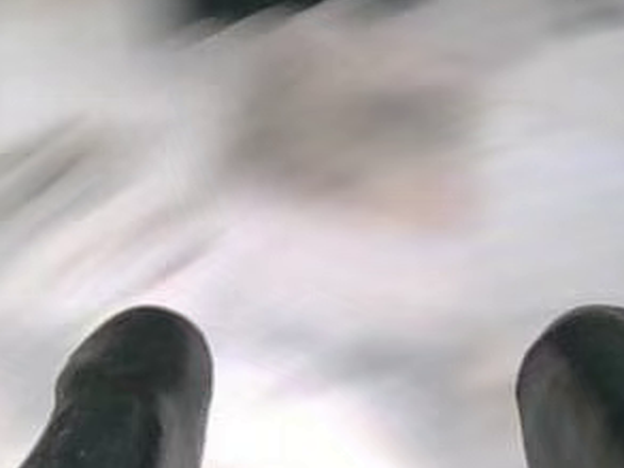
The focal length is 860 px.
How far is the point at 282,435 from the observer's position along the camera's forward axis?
0.852 metres

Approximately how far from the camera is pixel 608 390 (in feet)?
0.266

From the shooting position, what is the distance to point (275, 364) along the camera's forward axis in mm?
893

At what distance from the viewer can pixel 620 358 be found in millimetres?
84

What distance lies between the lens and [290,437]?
33.51 inches

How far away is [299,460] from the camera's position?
83.9 cm
